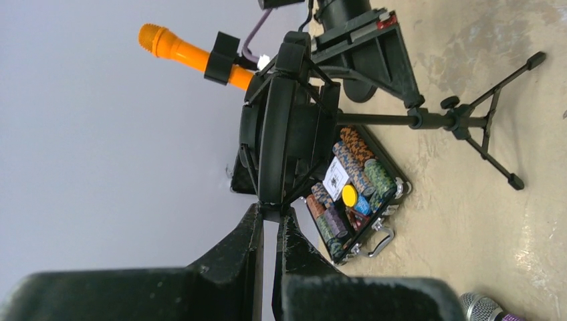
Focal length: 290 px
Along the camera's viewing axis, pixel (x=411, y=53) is 0.512 m out.
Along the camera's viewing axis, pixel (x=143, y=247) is 0.683 m out.
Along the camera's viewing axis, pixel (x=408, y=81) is 0.289 m out.
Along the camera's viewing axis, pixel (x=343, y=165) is 0.630 m out.
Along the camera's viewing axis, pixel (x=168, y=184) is 0.708 m out.
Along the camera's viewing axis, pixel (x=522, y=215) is 0.367 m out.
